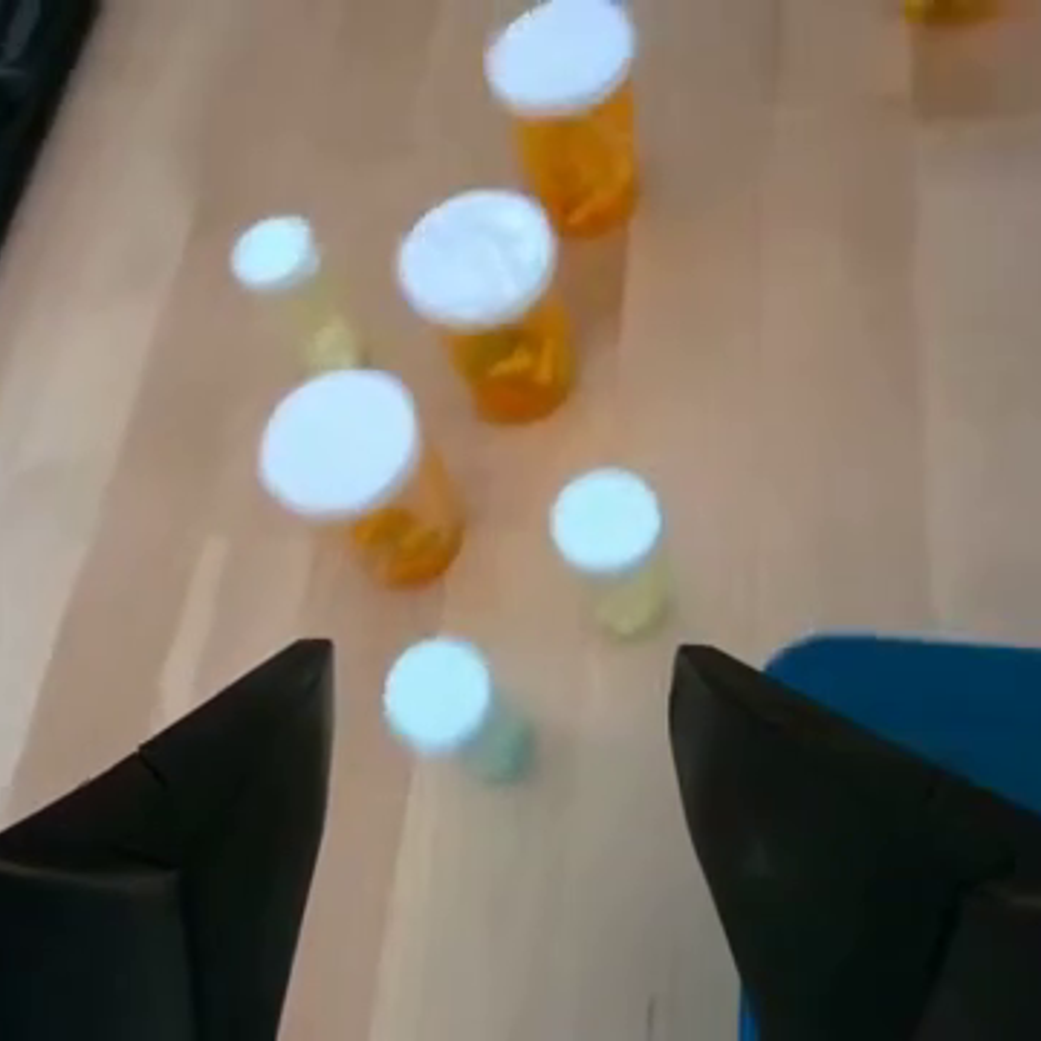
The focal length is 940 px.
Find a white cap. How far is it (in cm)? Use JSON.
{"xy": [481, 241], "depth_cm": 26.3}
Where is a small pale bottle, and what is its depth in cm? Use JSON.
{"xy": [602, 519], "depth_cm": 21.9}
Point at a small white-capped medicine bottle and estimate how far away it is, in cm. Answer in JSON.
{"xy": [455, 721], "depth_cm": 21.3}
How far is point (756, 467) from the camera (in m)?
0.283
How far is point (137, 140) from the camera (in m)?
0.439
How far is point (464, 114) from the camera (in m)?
0.382
